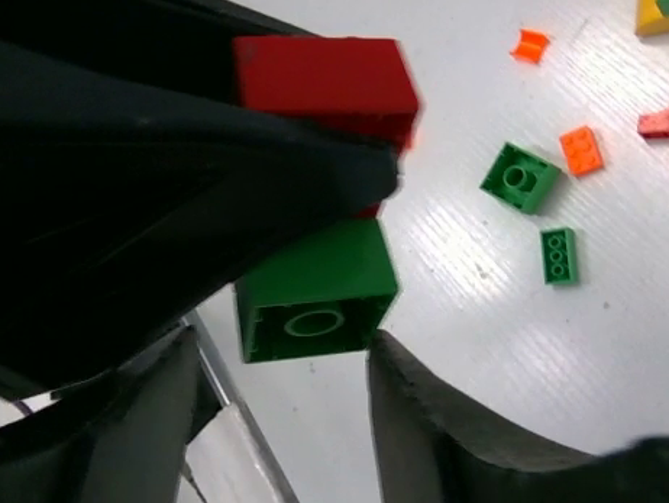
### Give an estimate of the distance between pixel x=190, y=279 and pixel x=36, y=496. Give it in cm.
5.6 centimetres

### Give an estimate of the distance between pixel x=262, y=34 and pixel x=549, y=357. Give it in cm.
28.9 centimetres

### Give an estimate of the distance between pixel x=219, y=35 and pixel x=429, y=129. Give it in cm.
31.0 centimetres

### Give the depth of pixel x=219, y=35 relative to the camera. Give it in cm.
10.8 centimetres

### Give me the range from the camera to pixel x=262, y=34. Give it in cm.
11.1 centimetres

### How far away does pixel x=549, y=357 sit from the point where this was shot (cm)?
34.1 centimetres

